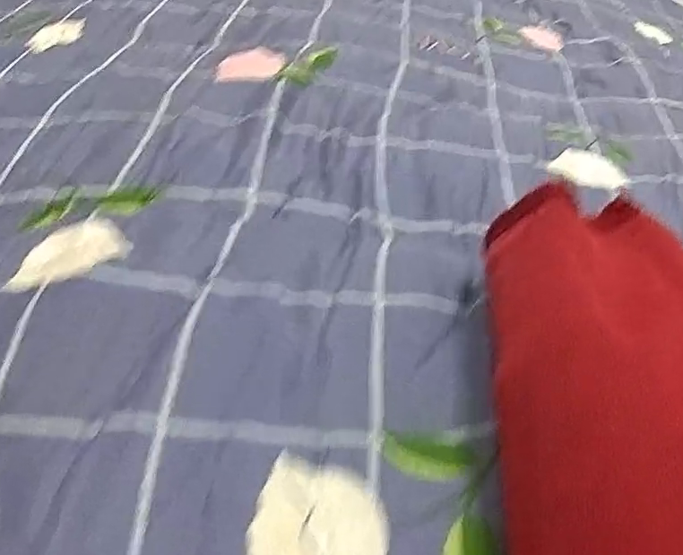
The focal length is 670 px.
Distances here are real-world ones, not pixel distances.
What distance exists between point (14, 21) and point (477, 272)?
1.445ft

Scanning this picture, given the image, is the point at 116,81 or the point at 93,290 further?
the point at 116,81

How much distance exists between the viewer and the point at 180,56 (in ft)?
1.414

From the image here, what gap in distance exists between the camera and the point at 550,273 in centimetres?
21.4

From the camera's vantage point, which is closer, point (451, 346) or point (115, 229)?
point (451, 346)

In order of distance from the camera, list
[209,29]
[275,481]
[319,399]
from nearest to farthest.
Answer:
1. [275,481]
2. [319,399]
3. [209,29]

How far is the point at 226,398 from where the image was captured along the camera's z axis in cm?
21.4

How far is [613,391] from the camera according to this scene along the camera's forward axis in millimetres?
177

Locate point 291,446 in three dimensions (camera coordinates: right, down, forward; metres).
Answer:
(-0.016, 0.052, 0.202)

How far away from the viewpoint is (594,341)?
0.616 ft

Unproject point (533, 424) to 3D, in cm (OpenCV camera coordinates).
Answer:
(5.5, 4.2, 18.2)

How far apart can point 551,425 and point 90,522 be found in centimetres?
13.7

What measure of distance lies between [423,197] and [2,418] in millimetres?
218

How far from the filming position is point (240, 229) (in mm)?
287

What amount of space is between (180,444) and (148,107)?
23.3cm

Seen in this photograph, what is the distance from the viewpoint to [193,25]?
48.0cm

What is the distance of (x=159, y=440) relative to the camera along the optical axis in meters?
0.199
